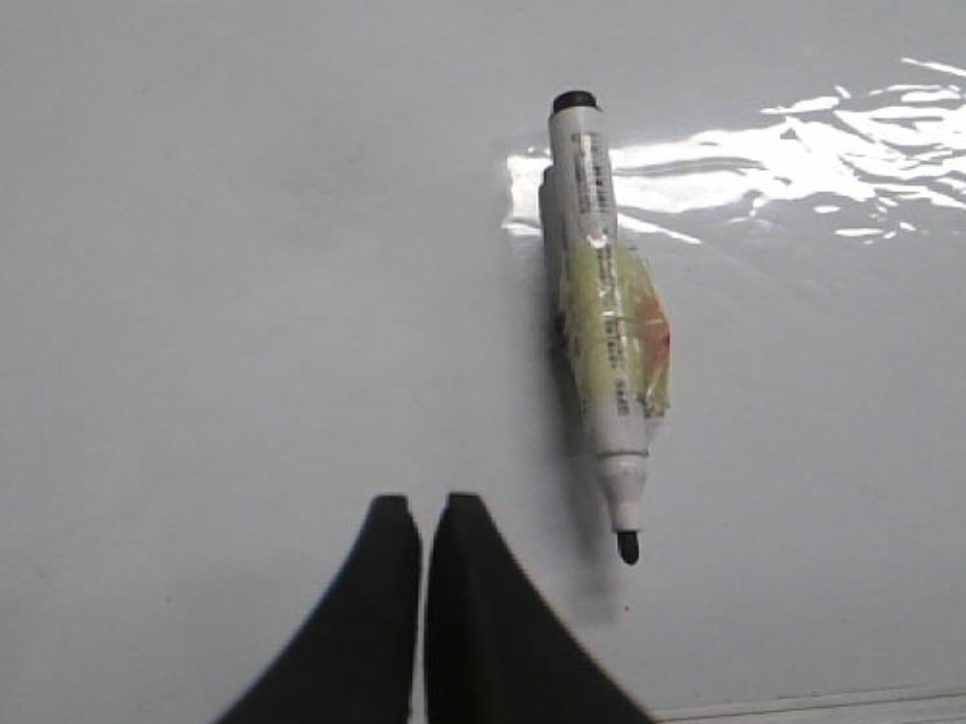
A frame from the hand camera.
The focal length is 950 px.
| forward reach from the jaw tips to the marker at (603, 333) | 12.6 centimeters |
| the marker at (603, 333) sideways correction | 4.7 centimeters to the right |
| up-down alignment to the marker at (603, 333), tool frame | 2.3 centimeters down |
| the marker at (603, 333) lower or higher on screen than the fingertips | higher |
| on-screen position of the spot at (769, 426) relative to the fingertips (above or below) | above |
